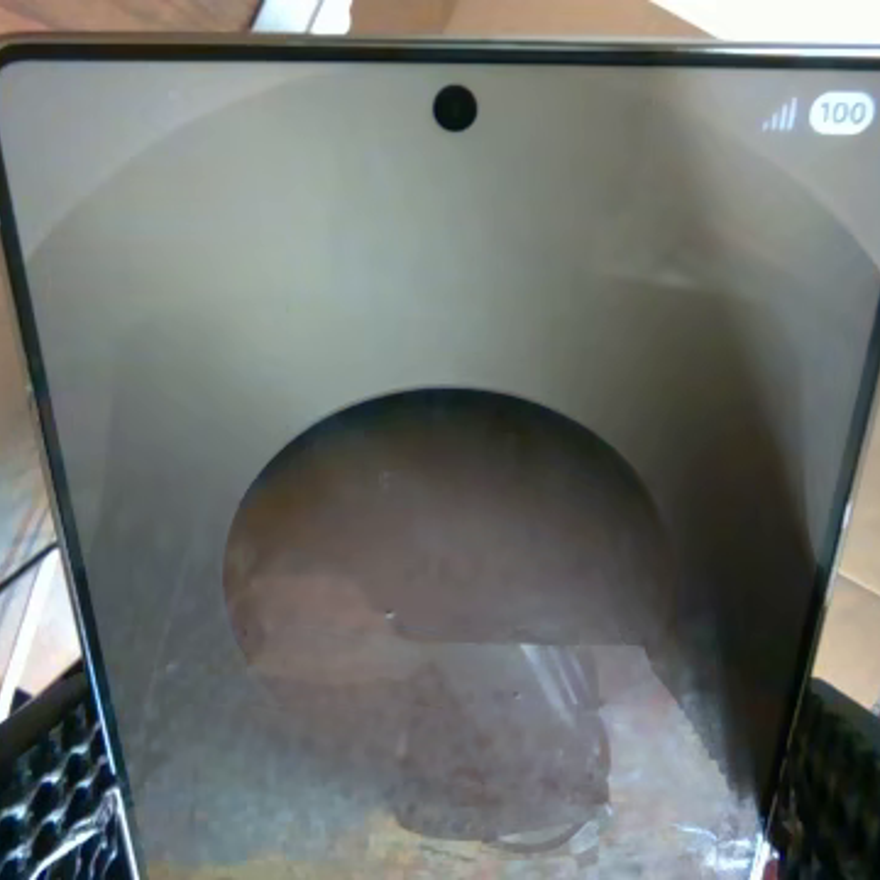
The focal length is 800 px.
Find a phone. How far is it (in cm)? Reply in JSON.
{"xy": [455, 292], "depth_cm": 7.3}
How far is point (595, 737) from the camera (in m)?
0.091
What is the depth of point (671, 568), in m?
0.083
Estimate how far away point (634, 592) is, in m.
0.085
